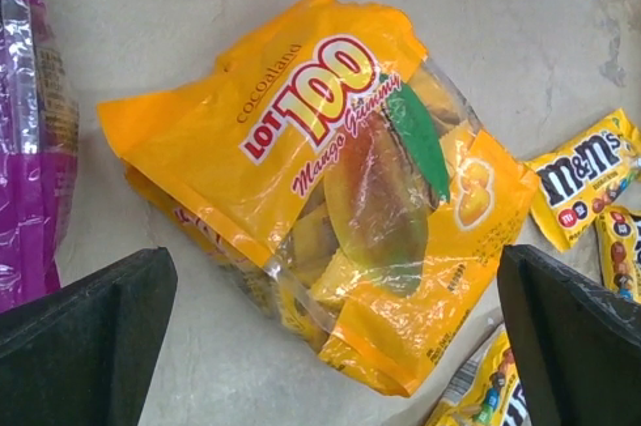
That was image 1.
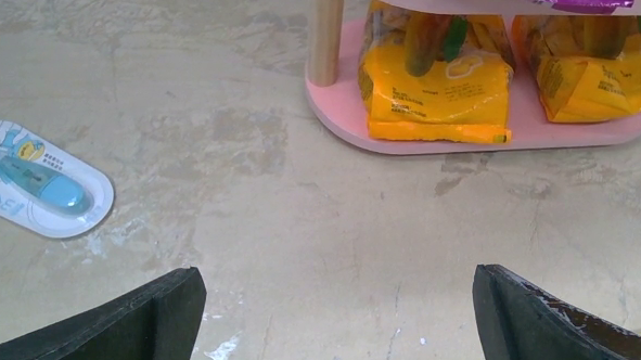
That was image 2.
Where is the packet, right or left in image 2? left
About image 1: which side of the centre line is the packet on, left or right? right
